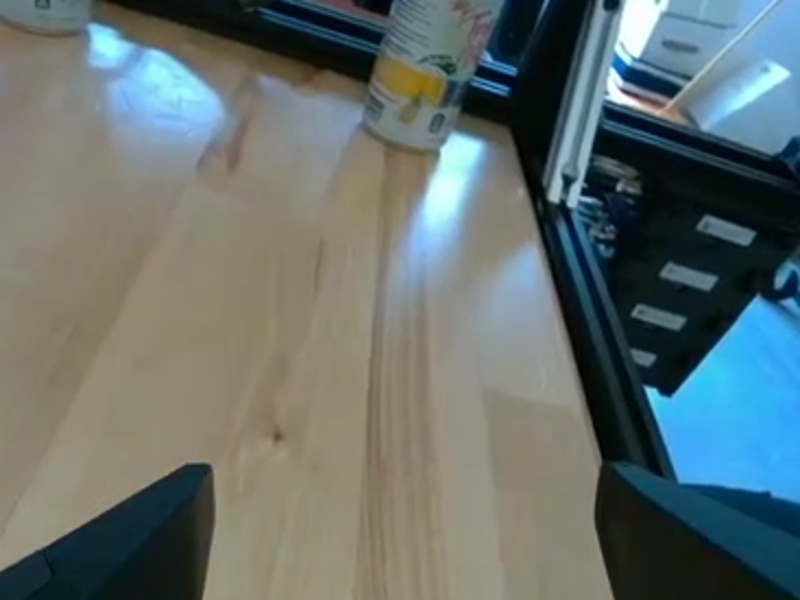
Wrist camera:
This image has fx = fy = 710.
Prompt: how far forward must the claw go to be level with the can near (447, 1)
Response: 32.2 cm

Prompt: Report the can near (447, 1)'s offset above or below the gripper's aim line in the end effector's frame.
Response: up 11.2 cm

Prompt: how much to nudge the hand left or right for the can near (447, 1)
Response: right 5.1 cm

